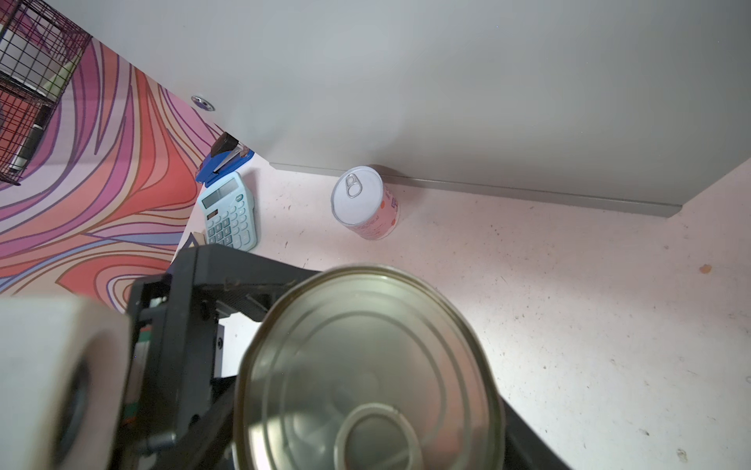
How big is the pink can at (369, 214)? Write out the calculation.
Real size ≈ 9.4 cm
Edge pixels: (342, 174), (384, 236)
Size in pixels = √((384 − 342)² + (236 − 174)²) = 75 px
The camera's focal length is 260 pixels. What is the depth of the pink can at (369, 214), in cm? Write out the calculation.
Depth = focal length × real size / size in pixels = 260 × 9.4 / 75 = 32.6 cm
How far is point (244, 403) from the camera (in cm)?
7.6
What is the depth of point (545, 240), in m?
0.27
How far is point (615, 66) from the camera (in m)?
0.13
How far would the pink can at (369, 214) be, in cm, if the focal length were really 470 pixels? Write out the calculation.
Depth = focal length × real size / size in pixels = 470 × 9.4 / 75 = 58.9 cm
